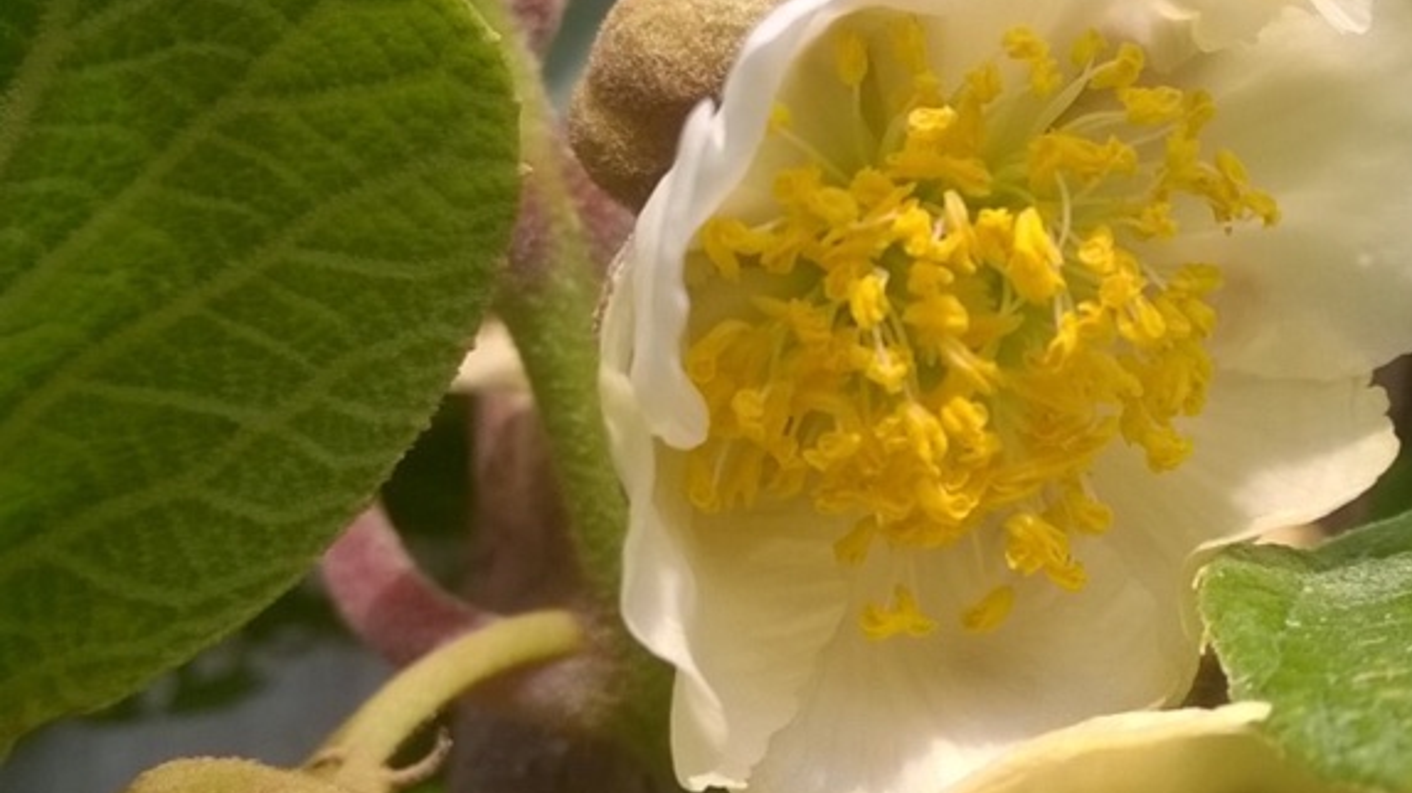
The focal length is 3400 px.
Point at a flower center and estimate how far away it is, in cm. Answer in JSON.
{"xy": [967, 306], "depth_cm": 16.0}
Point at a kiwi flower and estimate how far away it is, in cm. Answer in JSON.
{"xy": [1046, 272], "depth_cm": 15.5}
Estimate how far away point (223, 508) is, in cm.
14.7
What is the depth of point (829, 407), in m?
0.15
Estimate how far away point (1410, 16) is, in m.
0.16
